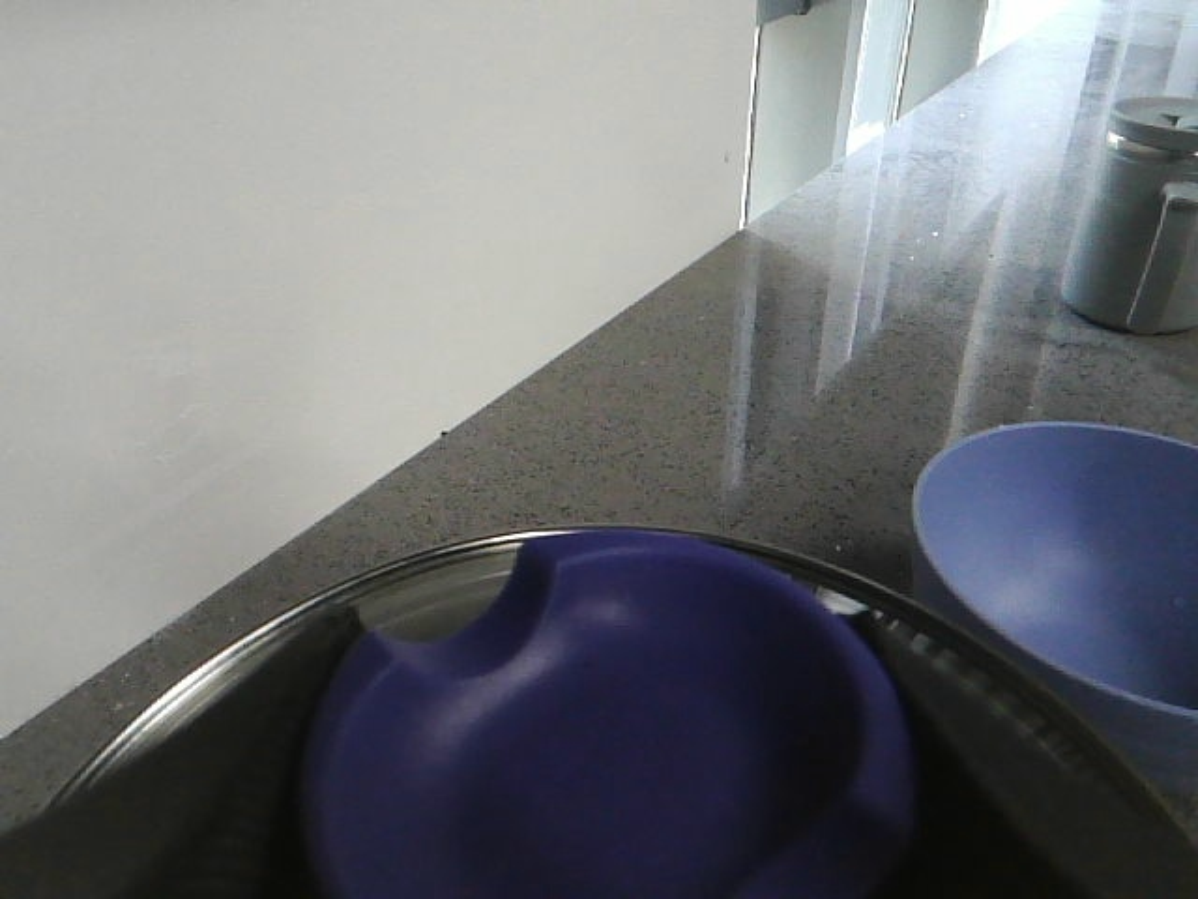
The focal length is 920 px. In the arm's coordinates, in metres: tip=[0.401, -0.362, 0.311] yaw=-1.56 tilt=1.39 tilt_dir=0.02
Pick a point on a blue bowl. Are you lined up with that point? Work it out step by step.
Blue bowl: pixel (659, 725)
Where the gripper would land if lowered straight down: (597, 673)
Error right in the image ~ 0.007 m
Error up in the image ~ -0.010 m
Image right, in the arm's axes = (cos(yaw), sin(yaw)) = (cos(-1.56), sin(-1.56)) = (0.011, -1.000)
Image up, in the arm's axes = (-sin(yaw), cos(yaw)) = (1.000, 0.011)
Move = error right * image right + error up * image up = 0.007 * (0.011, -1.000) + (-0.010) * (1.000, 0.011) = (-0.010, -0.007) m
Goal = tip + move = (0.401, -0.362) + (-0.010, -0.007) = (0.391, -0.369) m
Distance to move = sqrt((-0.010)**2 + (-0.007)**2) = 0.012 m
Lined up (within 0.02 m)? 0.012 < 0.02, so yes
